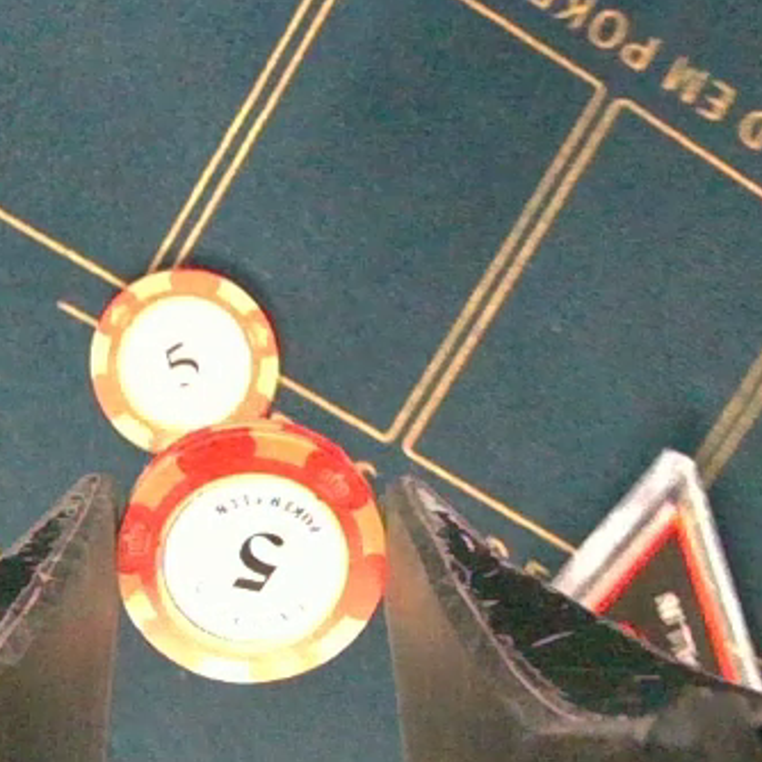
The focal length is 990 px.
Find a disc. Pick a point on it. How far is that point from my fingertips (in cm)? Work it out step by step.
Where the fingertips would meet: at (252, 503), depth ≈ 14.9 cm
Disc: at (252, 525), depth ≈ 14.1 cm
Ahead = object depth - fingertip depth = 14.1 - 14.9 = -0.8 cm
Right of the fingertips ≈ 0.0 cm
Down from the fingertips ≈ 0.2 cm
Straight-line distance = √(ahead² + right² + down²) = √((-0.8)² + 0.0² + 0.2²) = 0.8 cm
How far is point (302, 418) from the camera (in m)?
0.216
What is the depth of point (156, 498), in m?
0.140
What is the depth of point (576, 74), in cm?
20.7
